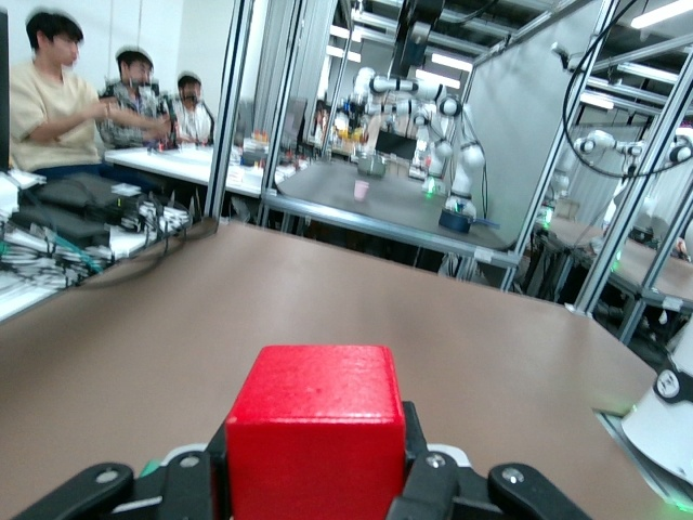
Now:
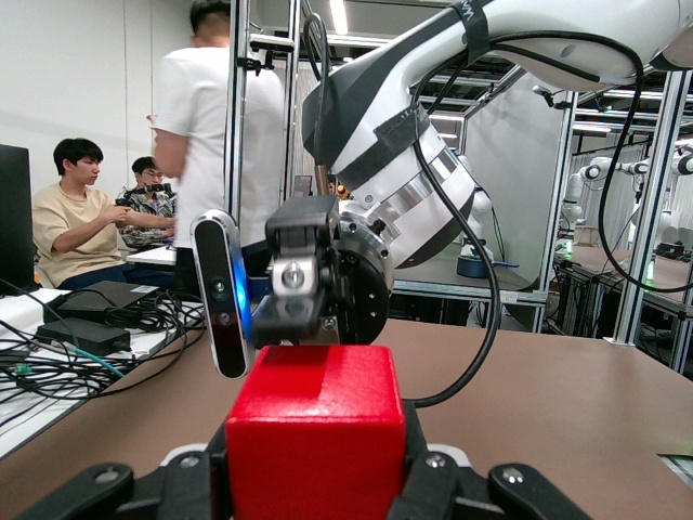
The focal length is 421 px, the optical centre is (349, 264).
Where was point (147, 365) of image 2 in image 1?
[126, 266]
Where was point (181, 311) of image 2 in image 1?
[162, 216]
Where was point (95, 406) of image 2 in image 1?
[72, 299]
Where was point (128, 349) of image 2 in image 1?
[107, 245]
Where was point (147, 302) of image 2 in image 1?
[129, 201]
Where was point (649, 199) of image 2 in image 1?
[637, 182]
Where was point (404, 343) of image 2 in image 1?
[376, 281]
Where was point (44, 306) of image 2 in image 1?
[21, 190]
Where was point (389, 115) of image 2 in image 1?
moved
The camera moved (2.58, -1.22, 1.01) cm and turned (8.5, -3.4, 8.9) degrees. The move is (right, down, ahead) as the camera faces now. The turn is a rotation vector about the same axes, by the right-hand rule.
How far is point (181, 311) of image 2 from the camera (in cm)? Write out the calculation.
Same point in image 1: (162, 216)
Lens distortion: small
Corrected for the turn = (162, 216) rotated by (-8.5, 3.4, -8.9) degrees = (191, 306)
Parallax in x = 191 - 181 = 10 px
Pixels from centre = 191 - 349 = -158 px
Depth = (focal length * move right - pixels from centre * move ahead) / parallax = (421 * 2.58 - (-158) * 1.01) / 10 = (1086.18 - (-159.58)) / 10 = 1245.76 / 10 = 124.6 cm
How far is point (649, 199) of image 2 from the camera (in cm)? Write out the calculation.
Same point in image 1: (637, 182)
Lens distortion: small
Corrected for the turn = (637, 182) rotated by (-8.5, 3.4, -8.9) degrees = (655, 197)
Parallax in x = 655 - 649 = 6 px, too small to triangulate
Estimated depth ~ 117.6 cm
